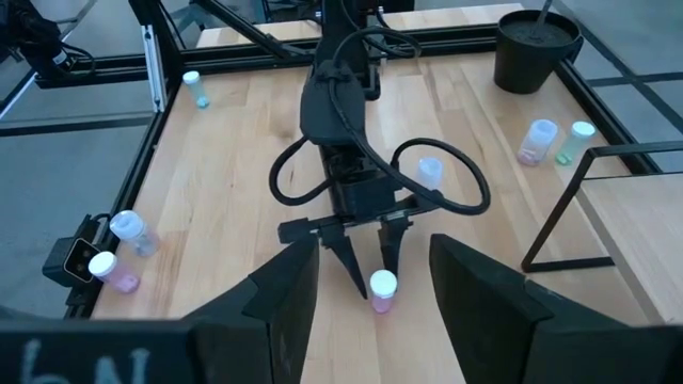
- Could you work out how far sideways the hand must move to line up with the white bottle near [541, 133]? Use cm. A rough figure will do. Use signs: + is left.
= -26
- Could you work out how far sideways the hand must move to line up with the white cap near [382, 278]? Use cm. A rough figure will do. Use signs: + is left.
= -3
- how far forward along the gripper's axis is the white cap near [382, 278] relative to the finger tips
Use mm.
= 194
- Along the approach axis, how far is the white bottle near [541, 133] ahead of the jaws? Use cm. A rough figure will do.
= 36
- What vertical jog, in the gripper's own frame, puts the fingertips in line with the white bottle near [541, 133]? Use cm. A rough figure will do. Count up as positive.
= -4
